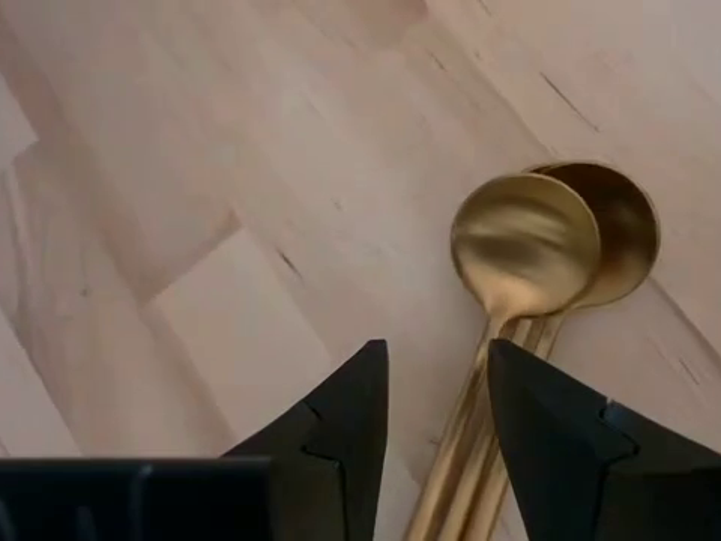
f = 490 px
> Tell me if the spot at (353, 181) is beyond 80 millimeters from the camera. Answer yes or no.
Yes.
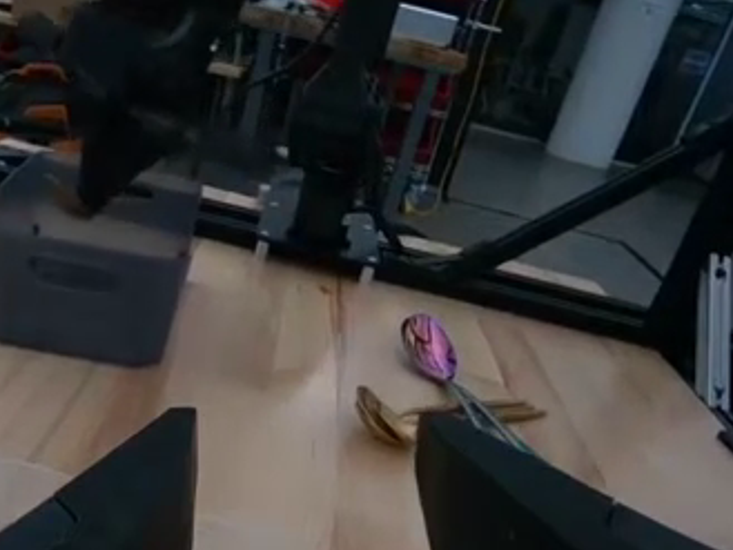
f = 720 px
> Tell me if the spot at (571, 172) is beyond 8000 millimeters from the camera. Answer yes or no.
No.
